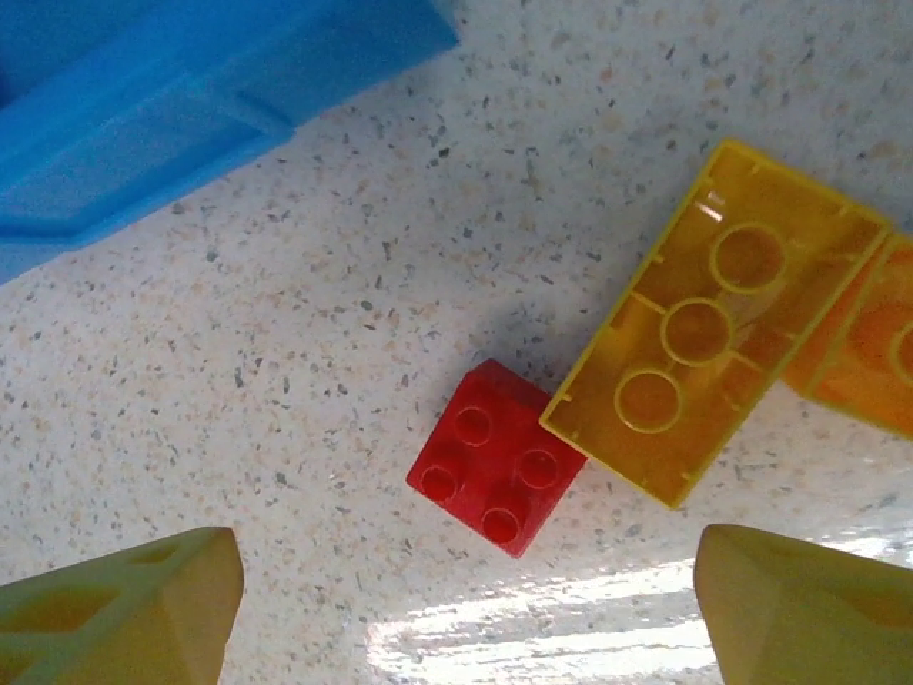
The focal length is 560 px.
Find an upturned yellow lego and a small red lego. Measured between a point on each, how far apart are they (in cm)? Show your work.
Upturned yellow lego: at (706, 363), depth ≈ 10.4 cm
Small red lego: at (495, 475), depth ≈ 12.2 cm
Difference across the image ≈ 4.6 cm
Depth difference = 12.2 - 10.4 = 1.8 cm
Distance = √(difference across the image² + depth difference²) = √(4.6² + 1.8²) = 4.9 cm
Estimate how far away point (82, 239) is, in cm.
14.0
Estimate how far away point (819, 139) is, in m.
0.113
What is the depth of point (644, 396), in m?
0.111
